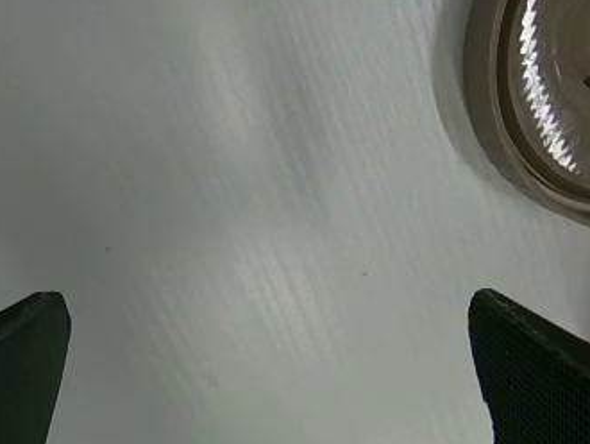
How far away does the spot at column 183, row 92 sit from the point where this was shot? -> About 20.8 cm.
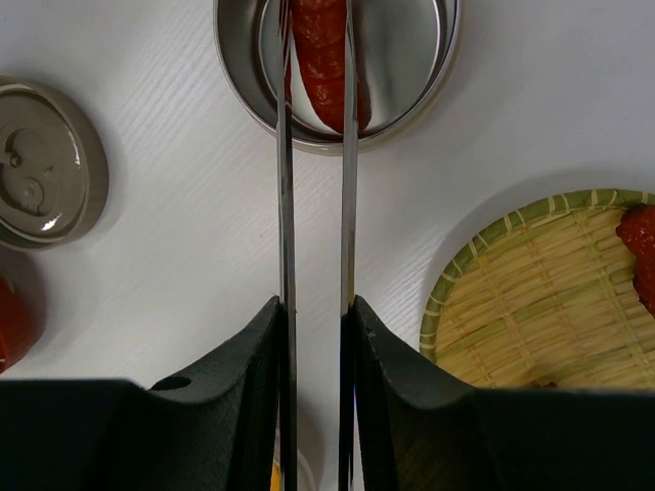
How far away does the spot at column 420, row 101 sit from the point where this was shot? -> About 19.6 cm.
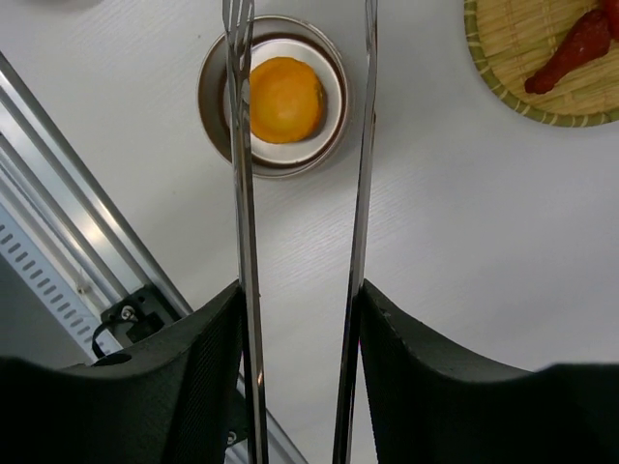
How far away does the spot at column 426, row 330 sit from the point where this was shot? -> About 9.6 cm.
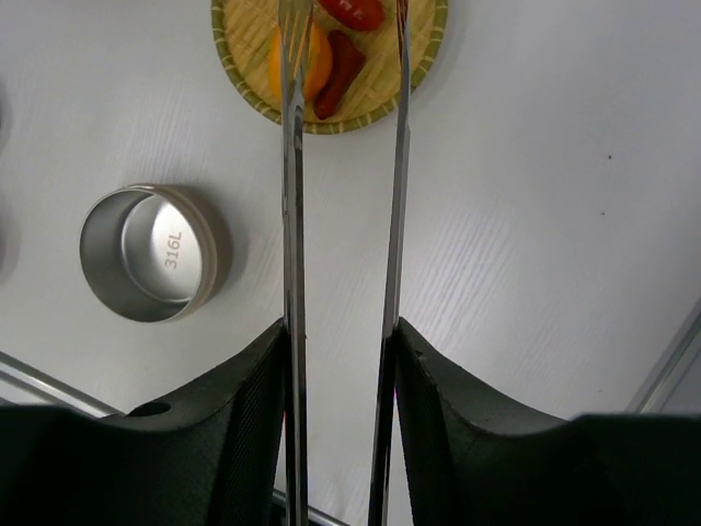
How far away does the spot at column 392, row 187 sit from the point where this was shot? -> About 35.1 cm.
